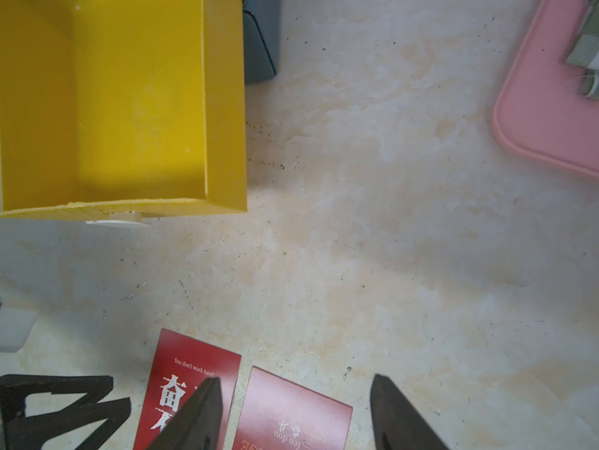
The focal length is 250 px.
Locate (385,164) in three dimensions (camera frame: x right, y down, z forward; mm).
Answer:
(81, -53, 243)

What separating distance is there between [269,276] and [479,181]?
0.205 m

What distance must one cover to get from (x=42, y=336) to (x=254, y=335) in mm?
289

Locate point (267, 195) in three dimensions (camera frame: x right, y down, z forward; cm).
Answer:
(-3.3, -2.8, 26.7)

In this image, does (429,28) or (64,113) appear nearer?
(64,113)

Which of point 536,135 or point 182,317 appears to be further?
point 182,317

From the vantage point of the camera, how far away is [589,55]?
20.6 centimetres

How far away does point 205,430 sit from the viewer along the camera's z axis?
0.073m

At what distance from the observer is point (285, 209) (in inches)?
10.19

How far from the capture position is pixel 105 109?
0.776ft

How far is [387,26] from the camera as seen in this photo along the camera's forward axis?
26.9cm

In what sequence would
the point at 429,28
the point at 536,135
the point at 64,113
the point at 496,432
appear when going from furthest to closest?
the point at 429,28
the point at 64,113
the point at 536,135
the point at 496,432

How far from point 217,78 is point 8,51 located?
0.177 metres

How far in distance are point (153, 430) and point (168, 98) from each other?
0.303 metres

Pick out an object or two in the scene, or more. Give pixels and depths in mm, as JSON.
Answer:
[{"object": "drawer", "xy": [118, 109], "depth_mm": 233}]

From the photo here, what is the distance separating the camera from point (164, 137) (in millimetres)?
222

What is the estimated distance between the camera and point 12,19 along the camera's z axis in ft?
0.672

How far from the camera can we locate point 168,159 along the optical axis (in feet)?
0.723
